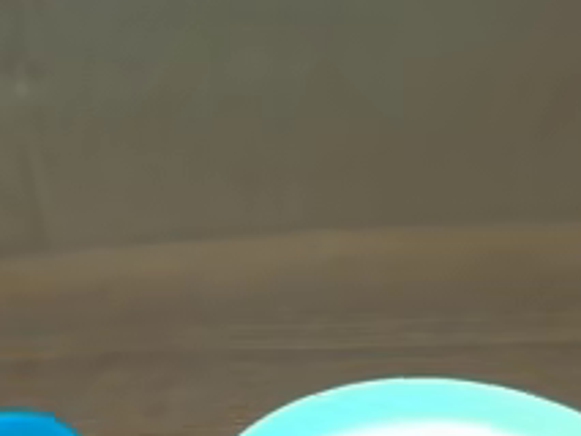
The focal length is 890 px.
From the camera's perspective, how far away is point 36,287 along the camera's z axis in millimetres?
568

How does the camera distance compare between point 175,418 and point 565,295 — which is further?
point 565,295

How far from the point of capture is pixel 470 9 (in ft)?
1.90

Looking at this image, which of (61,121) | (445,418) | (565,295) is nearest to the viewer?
(445,418)

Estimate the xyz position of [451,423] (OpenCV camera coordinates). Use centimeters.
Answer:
(6.7, 8.7, 37.4)

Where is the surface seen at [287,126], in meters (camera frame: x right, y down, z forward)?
(-0.003, -0.061, 0.607)

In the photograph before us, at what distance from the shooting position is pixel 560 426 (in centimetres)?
36.0

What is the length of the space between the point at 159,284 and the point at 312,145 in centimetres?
14.4

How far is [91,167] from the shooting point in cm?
61.7

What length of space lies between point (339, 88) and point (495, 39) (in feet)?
0.34

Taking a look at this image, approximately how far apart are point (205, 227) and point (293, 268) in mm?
94

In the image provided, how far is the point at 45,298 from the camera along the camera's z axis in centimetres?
55.1

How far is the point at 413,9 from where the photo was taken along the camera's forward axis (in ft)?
1.90

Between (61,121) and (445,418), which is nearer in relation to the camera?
(445,418)

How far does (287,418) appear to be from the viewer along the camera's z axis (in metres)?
0.36

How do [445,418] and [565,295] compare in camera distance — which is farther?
[565,295]

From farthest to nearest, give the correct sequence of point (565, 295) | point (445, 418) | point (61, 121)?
point (61, 121), point (565, 295), point (445, 418)

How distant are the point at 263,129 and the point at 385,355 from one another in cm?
20.7

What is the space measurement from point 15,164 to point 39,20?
0.10 m

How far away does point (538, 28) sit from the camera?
583 millimetres

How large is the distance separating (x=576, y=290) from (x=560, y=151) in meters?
0.13

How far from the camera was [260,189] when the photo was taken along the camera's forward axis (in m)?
0.62

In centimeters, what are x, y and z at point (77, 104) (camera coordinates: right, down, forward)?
(-14.6, -7.7, 60.2)
